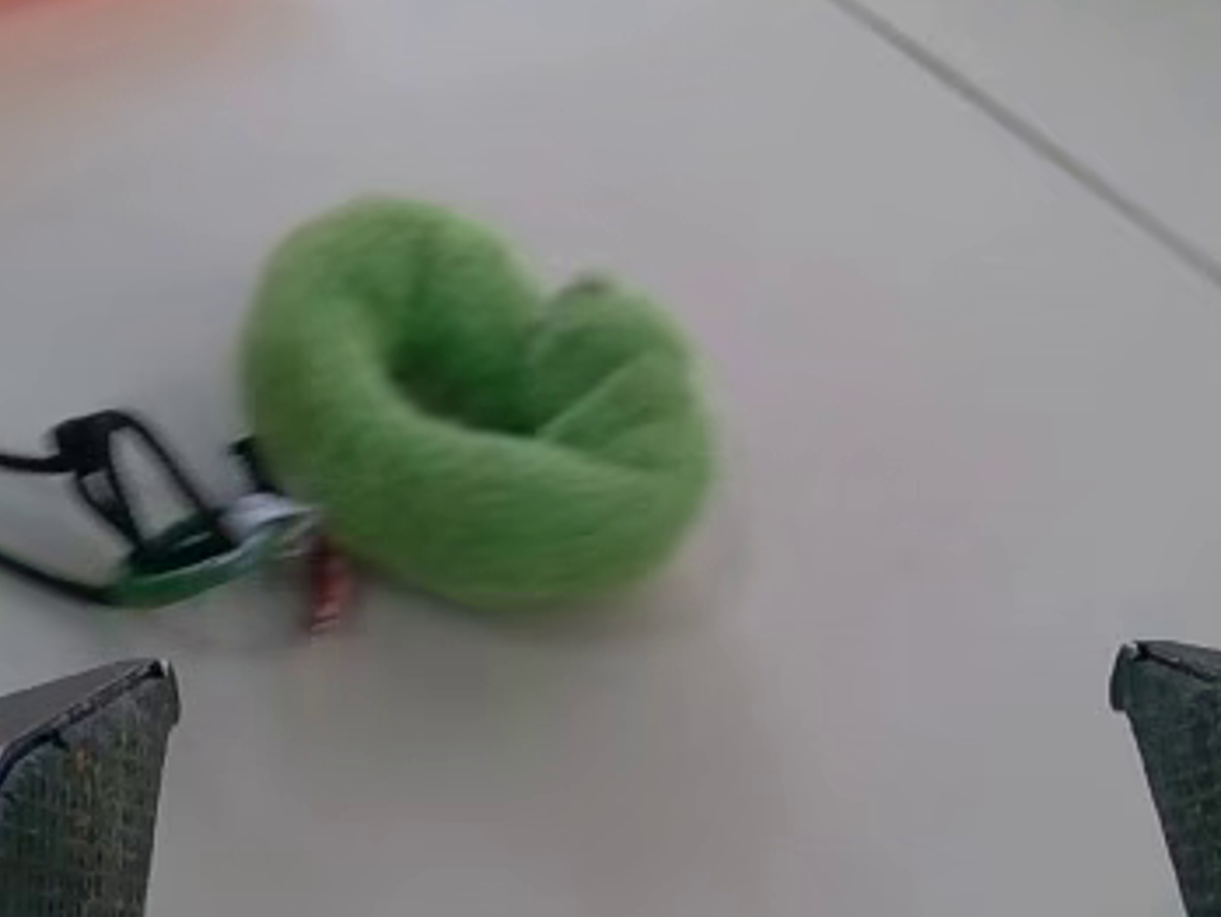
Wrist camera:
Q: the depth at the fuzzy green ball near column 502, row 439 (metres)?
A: 0.172 metres
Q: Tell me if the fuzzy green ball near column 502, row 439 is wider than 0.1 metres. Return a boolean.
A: false
